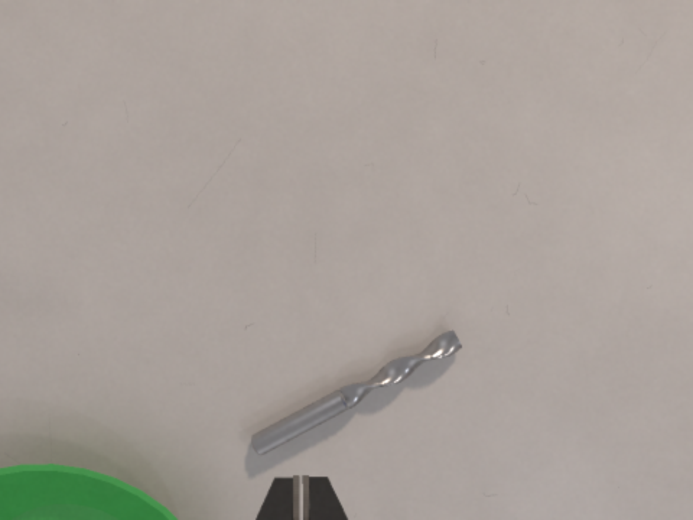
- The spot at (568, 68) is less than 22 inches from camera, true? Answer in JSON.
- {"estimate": true}
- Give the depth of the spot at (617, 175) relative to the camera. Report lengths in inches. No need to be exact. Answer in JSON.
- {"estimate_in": 10}
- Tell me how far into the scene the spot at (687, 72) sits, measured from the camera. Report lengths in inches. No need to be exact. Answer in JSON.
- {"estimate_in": 10}
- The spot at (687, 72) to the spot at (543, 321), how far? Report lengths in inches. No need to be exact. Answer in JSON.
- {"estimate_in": 5}
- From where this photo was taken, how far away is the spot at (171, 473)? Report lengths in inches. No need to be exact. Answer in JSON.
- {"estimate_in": 10}
